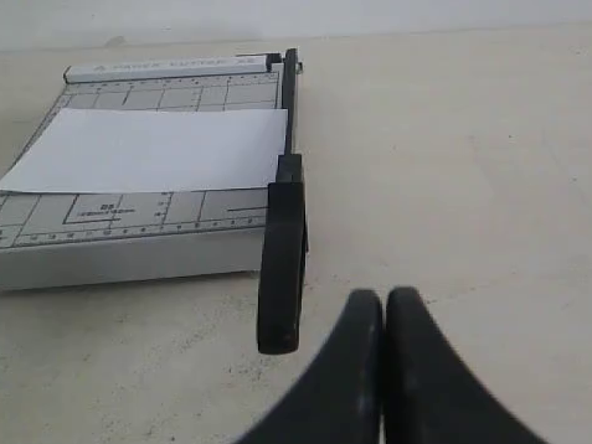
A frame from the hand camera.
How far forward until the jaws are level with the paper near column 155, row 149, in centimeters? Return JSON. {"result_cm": 30.6}
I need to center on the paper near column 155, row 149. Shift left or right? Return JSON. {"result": "left"}
